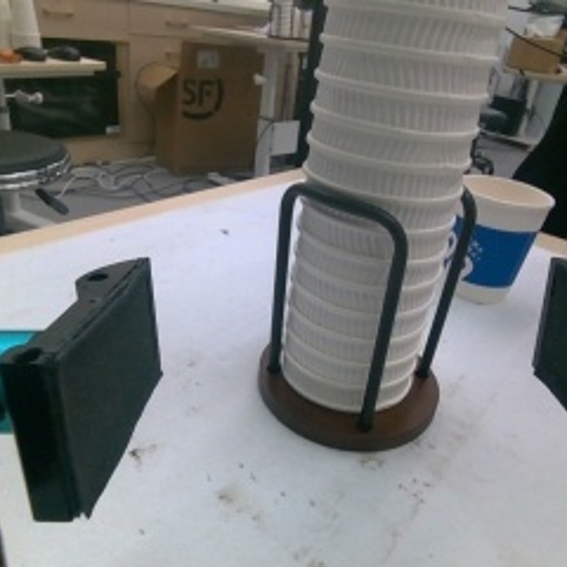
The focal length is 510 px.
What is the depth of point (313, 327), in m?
0.262
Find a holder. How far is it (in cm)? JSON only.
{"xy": [329, 426], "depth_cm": 26.7}
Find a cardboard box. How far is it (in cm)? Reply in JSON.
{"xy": [204, 95], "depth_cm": 255.3}
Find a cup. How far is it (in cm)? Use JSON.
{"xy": [513, 204], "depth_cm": 38.6}
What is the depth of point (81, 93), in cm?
253.4
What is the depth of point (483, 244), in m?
0.406
